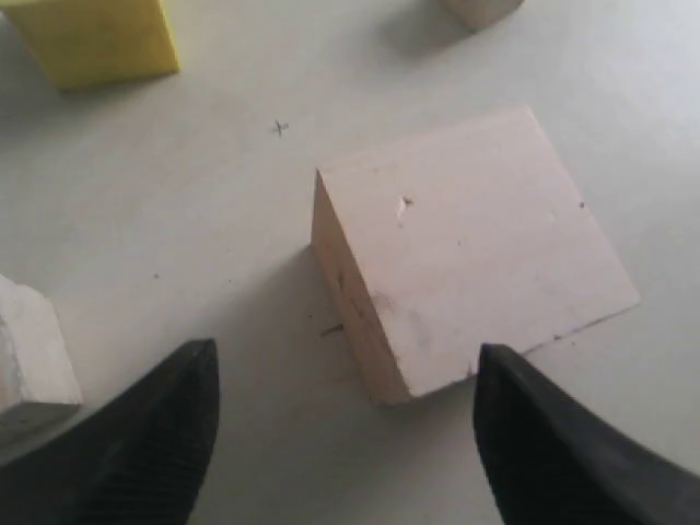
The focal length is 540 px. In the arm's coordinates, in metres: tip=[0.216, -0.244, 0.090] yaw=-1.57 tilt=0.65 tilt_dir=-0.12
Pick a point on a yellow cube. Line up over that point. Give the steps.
Yellow cube: at (89, 43)
Going straight down, the gripper lands at: (326, 389)
Error right in the image ≈ -0.111 m
Error up in the image ≈ 0.150 m
Image right, in the arm's axes = (cos(yaw), sin(yaw)) = (cos(-1.57), sin(-1.57)) = (0.001, -1.000)
Image up, in the arm's axes = (-sin(yaw), cos(yaw)) = (1.000, 0.001)
Move = error right × image right + error up × image up = -0.111 × (0.001, -1.000) + 0.150 × (1.000, 0.001) = (0.150, 0.111) m
Goal = tip + move = (0.216, -0.244) + (0.150, 0.111) = (0.366, -0.133) m
Length of the move = √(0.150² + 0.111²) = 0.187 m
Lined up before moving (within 0.02 m)? 0.187 ≥ 0.02, so no
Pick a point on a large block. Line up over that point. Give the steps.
Large block: at (457, 240)
Going straight down, the gripper lands at: (326, 389)
Error right in the image ≈ 0.036 m
Error up in the image ≈ 0.044 m
Image right, in the arm's axes = (cos(yaw), sin(yaw)) = (cos(-1.57), sin(-1.57)) = (0.001, -1.000)
Image up, in the arm's axes = (-sin(yaw), cos(yaw)) = (1.000, 0.001)
Move = error right × image right + error up × image up = 0.036 × (0.001, -1.000) + 0.044 × (1.000, 0.001) = (0.044, -0.036) m
Goal = tip + move = (0.216, -0.244) + (0.044, -0.036) = (0.260, -0.280) m
Length of the move = √(0.044² + (-0.036)²) = 0.057 m
Lined up before moving (within 0.02 m)? 0.057 ≥ 0.02, so no
